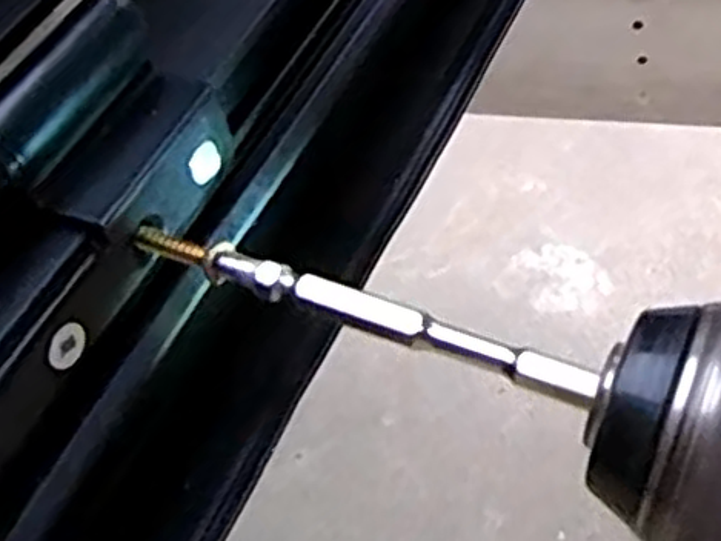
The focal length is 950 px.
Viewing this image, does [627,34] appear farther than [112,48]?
Yes

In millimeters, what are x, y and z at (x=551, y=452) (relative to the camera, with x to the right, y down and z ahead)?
(212, 203, 1055)

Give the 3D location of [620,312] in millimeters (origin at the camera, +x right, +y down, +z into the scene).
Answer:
(319, 52, 1161)

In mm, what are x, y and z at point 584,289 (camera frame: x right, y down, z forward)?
(278, 24, 1170)

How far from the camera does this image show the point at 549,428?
1.078 meters

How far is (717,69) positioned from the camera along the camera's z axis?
1.094 ft

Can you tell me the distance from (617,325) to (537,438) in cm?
19.3

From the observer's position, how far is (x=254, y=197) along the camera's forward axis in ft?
0.639

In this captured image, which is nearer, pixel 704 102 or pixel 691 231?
pixel 704 102

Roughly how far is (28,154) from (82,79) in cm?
1.8

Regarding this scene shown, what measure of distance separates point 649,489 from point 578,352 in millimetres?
1043

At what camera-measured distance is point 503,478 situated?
1.044m

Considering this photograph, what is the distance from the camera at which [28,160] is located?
161 millimetres

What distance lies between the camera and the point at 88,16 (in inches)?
6.81

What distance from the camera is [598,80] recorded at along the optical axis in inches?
13.94

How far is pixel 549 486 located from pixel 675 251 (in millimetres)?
362

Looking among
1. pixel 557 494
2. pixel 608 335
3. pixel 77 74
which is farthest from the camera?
pixel 608 335

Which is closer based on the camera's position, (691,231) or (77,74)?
(77,74)

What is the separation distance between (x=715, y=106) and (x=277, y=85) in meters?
0.204

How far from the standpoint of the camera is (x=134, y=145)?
17.6 centimetres

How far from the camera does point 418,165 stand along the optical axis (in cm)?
25.0

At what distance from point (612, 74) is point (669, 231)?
35.63 inches

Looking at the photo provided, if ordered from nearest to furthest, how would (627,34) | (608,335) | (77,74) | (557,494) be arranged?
(77,74), (627,34), (557,494), (608,335)
